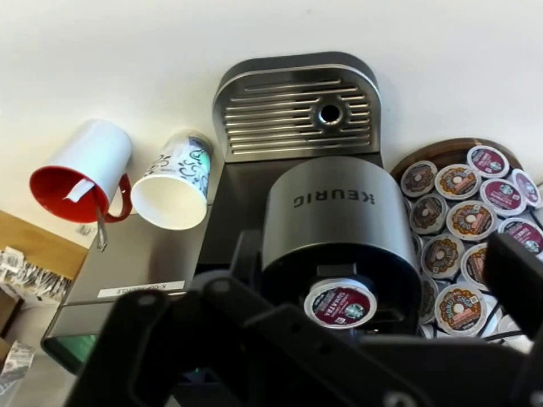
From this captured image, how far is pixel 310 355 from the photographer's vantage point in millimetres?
83

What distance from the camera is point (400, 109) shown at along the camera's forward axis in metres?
0.505

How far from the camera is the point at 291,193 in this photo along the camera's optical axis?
0.306 metres

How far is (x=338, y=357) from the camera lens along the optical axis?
8.1 centimetres

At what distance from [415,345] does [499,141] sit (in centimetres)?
51.2

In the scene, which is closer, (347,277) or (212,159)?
(347,277)

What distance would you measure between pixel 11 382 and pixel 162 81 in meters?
0.548

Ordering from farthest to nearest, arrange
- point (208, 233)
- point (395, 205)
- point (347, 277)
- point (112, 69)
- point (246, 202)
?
1. point (112, 69)
2. point (246, 202)
3. point (208, 233)
4. point (395, 205)
5. point (347, 277)

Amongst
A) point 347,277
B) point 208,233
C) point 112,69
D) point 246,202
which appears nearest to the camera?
point 347,277

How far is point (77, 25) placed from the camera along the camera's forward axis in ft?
1.574

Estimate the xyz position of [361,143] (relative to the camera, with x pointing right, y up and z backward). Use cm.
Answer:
(10.9, 7.2, -49.7)

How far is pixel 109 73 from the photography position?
51.5cm

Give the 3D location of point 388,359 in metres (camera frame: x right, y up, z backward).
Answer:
(0.025, -0.034, -0.089)

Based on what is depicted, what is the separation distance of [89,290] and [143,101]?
260 mm

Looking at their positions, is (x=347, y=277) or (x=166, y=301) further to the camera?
(x=347, y=277)

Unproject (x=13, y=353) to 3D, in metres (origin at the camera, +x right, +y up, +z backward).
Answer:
(-0.438, -0.255, -0.732)

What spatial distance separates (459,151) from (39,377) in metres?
0.774

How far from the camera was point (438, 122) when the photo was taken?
0.511 meters

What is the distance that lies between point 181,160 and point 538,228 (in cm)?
39.3

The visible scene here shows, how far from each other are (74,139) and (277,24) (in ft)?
0.924

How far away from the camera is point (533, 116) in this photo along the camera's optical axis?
1.614 ft

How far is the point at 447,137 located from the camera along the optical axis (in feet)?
1.717

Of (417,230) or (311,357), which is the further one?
(417,230)
